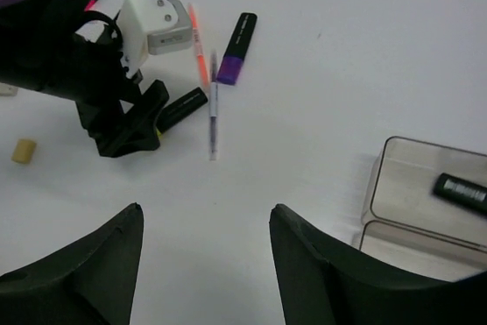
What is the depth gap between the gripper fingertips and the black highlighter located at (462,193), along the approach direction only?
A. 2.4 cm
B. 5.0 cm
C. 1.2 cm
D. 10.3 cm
D

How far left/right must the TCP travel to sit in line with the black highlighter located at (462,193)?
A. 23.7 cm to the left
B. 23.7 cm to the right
B

